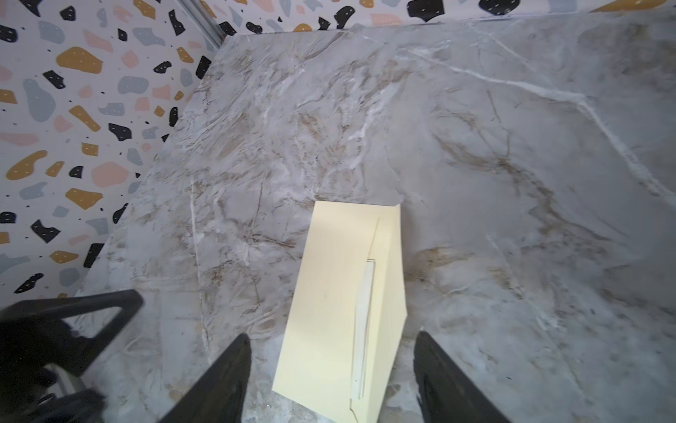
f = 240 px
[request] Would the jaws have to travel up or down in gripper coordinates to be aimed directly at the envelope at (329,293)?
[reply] Down
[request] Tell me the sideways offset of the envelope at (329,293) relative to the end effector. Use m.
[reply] Left by 0.001 m
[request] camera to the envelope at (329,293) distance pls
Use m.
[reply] 0.286 m
